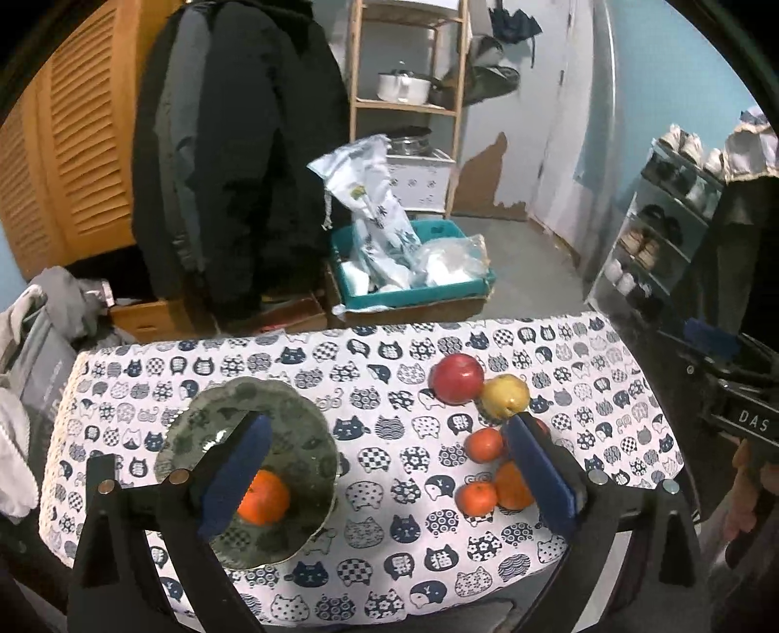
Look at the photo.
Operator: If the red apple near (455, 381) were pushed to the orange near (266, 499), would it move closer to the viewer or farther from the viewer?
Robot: closer
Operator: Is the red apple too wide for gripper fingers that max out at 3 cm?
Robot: yes
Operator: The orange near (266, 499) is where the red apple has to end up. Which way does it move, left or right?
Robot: left
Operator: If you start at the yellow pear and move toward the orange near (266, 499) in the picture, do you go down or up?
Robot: down
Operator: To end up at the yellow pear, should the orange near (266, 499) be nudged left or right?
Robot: right
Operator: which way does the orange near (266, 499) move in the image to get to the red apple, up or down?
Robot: up
